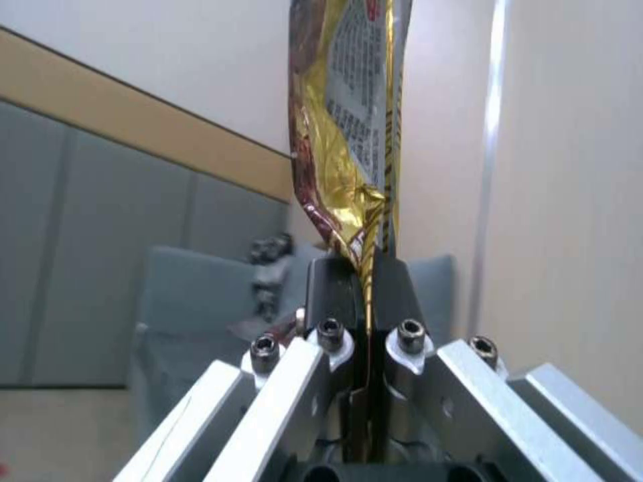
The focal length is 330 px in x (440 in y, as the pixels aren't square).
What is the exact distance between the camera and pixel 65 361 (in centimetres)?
148.0

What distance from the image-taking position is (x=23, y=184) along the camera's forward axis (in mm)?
1388

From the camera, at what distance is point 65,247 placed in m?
1.47

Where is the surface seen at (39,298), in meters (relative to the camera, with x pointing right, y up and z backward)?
(-1.249, -0.187, -1.426)

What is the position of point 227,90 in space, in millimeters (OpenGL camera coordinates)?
(-529, 621, -1795)

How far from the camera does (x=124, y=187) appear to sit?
5.163ft

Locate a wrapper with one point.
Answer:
[341, 128]

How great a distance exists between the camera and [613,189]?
807mm

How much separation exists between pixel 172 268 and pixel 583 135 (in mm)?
1629

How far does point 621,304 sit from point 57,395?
2009 millimetres

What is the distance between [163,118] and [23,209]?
2.131ft

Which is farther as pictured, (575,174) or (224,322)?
(224,322)

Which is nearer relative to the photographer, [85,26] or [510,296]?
[510,296]

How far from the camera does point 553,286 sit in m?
0.90

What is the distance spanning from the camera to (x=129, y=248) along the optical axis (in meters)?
1.59

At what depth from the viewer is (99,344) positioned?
5.050 feet

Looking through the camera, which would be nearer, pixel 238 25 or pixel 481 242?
pixel 481 242

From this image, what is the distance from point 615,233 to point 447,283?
0.44 m
